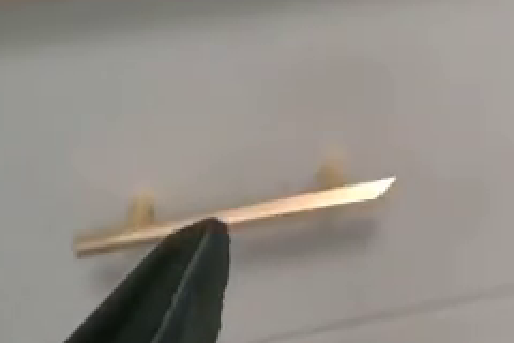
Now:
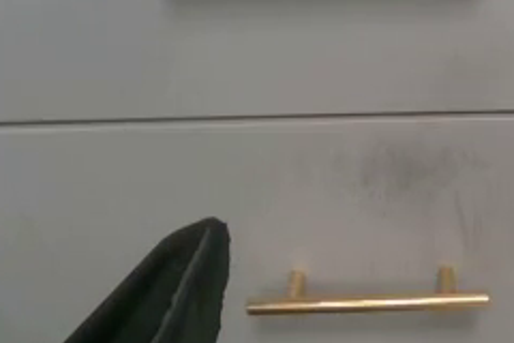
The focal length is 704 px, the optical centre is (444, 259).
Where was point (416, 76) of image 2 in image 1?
[345, 341]
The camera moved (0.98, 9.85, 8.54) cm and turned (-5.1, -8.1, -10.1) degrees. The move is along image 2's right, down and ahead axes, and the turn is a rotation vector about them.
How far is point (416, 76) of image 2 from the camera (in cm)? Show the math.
Same point in image 1: (345, 341)
Lens distortion: small
Corrected for the turn = (345, 341) rotated by (5.1, 8.1, 10.1) degrees = (438, 268)
Parallax in y = 268 - 76 = 192 px
Pixels from centre = 268 - 259 = 9 px
Depth = (focal length * move down - pixels from centre * move ahead) / parallax = (704 * 9.85 - 9 * 8.54) / 192 = (6934.4 - 76.86) / 192 = 6857.54 / 192 = 35.7 cm
